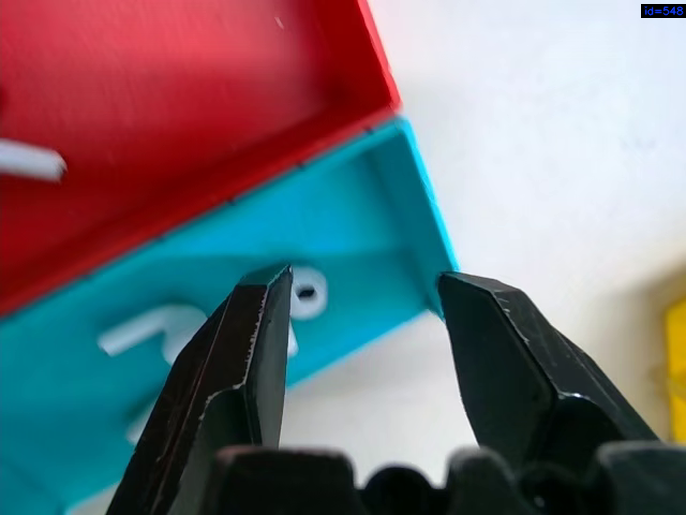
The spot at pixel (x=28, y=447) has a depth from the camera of 12.3 cm.
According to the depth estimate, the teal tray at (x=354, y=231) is 12.3 cm from the camera.
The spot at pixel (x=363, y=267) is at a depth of 12.8 cm.
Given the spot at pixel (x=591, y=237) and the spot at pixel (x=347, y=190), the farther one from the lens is the spot at pixel (x=591, y=237).
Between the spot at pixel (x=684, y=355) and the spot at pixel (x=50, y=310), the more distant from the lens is the spot at pixel (x=684, y=355).
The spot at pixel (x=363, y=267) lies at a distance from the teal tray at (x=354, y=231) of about 1.2 cm.
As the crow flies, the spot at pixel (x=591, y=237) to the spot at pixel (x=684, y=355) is 7.8 cm.
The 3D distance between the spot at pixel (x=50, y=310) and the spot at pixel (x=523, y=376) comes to 10.1 cm.
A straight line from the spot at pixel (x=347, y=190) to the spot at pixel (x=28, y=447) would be 12.1 cm long.
